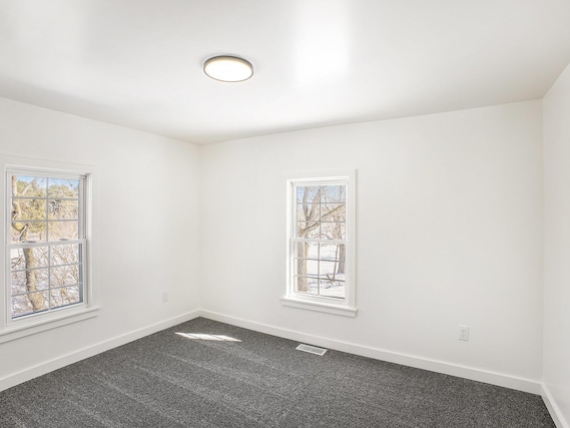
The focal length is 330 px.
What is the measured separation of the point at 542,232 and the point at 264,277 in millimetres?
2787

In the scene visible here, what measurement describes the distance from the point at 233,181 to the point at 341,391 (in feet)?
8.96

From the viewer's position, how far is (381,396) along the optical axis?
2.67m

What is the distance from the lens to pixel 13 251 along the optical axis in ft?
9.24

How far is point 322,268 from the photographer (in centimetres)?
387

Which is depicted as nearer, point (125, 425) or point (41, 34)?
point (41, 34)

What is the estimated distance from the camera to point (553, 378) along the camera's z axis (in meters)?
2.47

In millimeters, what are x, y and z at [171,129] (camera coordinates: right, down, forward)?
(-1308, -970, 3767)

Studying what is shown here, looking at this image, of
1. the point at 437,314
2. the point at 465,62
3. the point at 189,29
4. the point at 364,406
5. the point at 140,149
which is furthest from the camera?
the point at 140,149

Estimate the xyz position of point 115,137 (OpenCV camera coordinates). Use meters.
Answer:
(-1.86, -0.83, 3.56)

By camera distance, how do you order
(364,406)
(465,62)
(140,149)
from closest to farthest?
1. (465,62)
2. (364,406)
3. (140,149)

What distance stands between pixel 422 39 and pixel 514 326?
2.44 meters

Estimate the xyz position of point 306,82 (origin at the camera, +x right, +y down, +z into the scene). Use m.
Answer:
(0.15, -0.96, 2.41)

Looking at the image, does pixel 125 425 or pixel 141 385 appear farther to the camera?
pixel 141 385

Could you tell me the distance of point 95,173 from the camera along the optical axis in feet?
11.0

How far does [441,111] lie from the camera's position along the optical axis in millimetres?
3083

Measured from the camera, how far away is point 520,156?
2.82m

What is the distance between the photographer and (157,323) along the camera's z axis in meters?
4.04

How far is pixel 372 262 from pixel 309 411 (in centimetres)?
155

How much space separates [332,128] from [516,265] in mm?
2135

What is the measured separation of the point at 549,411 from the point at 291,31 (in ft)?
10.4

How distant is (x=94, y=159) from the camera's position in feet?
11.0

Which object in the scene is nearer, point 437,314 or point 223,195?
point 437,314
